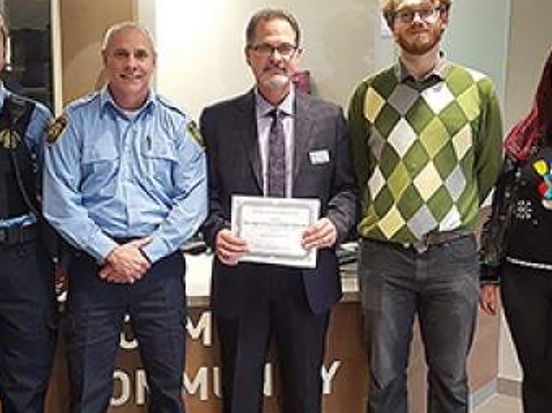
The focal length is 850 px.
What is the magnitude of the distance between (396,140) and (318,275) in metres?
0.47

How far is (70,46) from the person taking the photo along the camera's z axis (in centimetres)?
560

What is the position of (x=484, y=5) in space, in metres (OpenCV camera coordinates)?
(0.88, -0.85, 3.57)

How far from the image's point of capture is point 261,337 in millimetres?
2650

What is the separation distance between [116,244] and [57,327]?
1.21 feet

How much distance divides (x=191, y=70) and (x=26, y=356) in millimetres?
3347

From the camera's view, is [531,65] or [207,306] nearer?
[207,306]

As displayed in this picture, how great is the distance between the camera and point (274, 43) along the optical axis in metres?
2.49

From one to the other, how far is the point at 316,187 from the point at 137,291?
610 mm

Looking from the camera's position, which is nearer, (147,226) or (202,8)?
(147,226)

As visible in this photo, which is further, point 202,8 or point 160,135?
point 202,8

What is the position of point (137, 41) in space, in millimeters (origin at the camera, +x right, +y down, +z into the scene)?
(-394, -473, 2494)

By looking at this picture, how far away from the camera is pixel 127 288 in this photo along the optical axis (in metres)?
2.52

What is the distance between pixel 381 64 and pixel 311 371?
4.07ft

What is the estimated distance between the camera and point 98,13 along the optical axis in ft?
17.8

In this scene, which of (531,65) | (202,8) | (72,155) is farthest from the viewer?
(202,8)

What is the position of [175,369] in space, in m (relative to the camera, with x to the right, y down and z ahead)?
(-0.31, 0.50, 2.61)

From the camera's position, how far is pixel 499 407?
3773 millimetres

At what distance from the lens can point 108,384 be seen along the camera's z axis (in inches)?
102

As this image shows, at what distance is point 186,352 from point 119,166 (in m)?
0.72

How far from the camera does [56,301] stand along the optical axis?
2596mm

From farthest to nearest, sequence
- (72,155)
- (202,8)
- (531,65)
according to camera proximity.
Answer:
(202,8) > (531,65) > (72,155)

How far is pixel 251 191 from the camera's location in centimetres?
257
